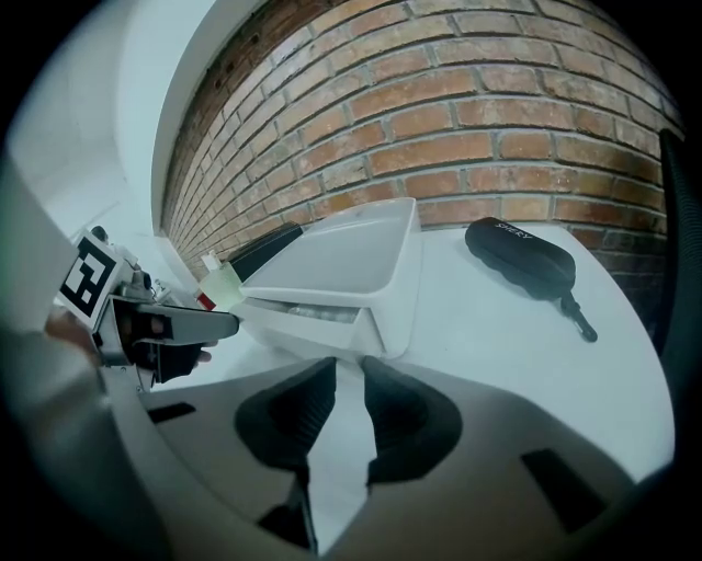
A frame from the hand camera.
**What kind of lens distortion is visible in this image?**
Fisheye, with dark rounded corners

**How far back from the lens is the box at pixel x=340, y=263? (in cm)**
15.0

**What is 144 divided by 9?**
144 divided by 9 is 16.

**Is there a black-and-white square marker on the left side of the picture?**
Yes, a black-and-white square marker is on the left side.

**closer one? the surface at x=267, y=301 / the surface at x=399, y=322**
surface at x=399, y=322

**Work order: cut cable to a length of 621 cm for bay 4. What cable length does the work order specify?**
The work order specifies a cable length of 621 cm.

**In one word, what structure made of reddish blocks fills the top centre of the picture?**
Wall

